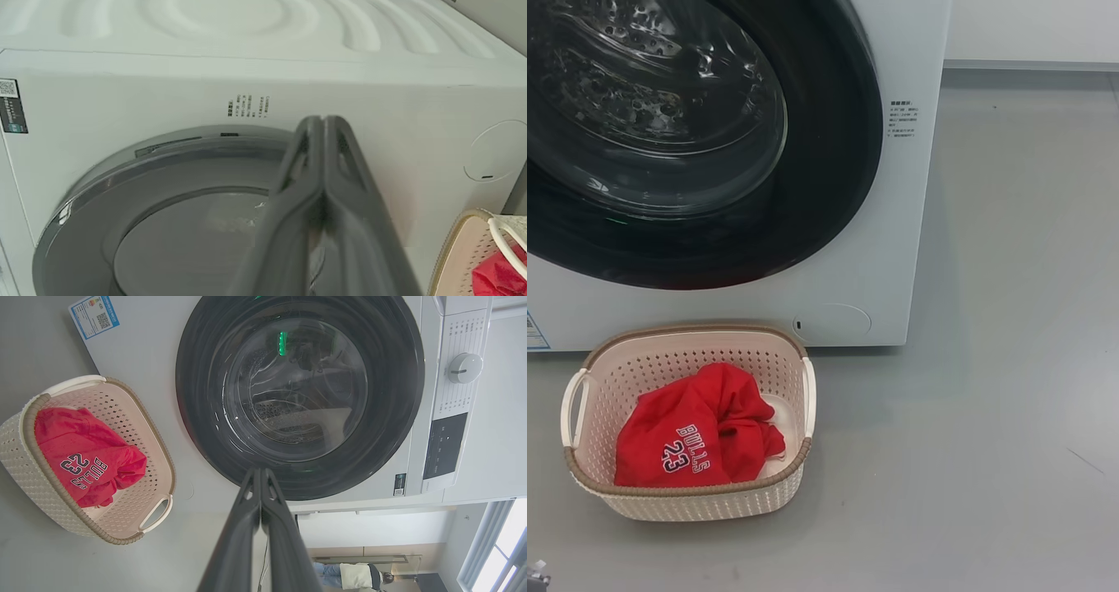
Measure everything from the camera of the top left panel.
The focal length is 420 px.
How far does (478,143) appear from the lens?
20.07 inches

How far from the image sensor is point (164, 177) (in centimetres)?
47.5

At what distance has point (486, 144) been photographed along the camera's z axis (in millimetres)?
512

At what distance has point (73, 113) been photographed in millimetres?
463

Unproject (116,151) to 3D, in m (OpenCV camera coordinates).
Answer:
(-0.169, 0.003, 0.489)

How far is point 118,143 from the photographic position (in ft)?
1.591

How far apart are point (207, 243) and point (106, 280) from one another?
0.143 meters

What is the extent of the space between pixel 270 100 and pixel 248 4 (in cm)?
24.7

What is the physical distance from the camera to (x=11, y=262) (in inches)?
22.52

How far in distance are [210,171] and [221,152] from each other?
0.098ft

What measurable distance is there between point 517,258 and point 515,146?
0.150 m

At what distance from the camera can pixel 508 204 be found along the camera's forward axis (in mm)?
612

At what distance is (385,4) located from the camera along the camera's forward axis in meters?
0.692

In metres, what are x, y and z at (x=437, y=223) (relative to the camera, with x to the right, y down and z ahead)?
(0.248, 0.109, 0.581)

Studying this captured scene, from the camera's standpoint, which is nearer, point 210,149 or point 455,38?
point 210,149

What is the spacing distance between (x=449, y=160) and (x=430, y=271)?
203 millimetres

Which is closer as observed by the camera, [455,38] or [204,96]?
[204,96]

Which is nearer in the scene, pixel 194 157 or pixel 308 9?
pixel 194 157

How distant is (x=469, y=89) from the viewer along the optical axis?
468 mm

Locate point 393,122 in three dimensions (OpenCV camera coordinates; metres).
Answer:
(0.154, -0.030, 0.485)

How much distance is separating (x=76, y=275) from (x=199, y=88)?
0.300 meters
